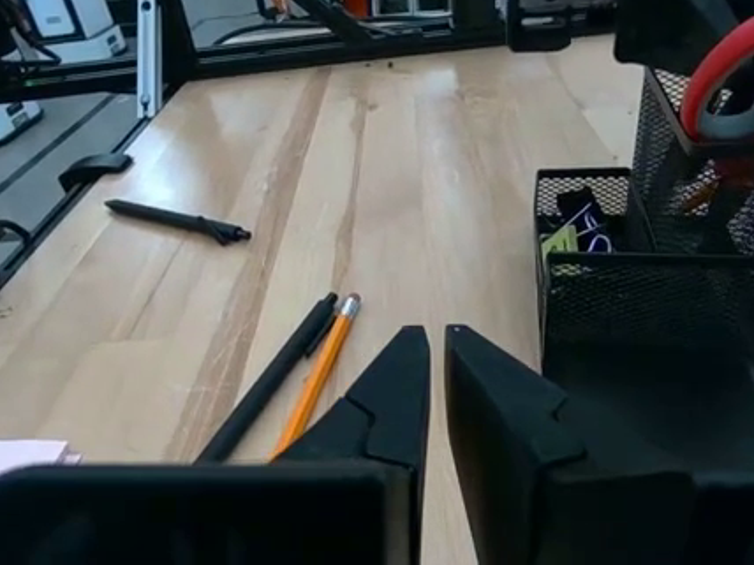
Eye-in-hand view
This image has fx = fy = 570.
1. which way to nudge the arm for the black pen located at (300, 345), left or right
Left
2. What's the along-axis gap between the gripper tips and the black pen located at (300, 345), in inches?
6.1 inches
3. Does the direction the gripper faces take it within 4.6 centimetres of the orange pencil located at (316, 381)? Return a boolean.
False
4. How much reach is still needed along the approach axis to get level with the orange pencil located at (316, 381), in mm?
130 millimetres
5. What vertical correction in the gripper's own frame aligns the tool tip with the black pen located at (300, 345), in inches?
3.5 inches down
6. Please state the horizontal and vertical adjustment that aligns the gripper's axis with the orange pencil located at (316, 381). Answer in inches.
1.5 inches to the left / 3.7 inches down
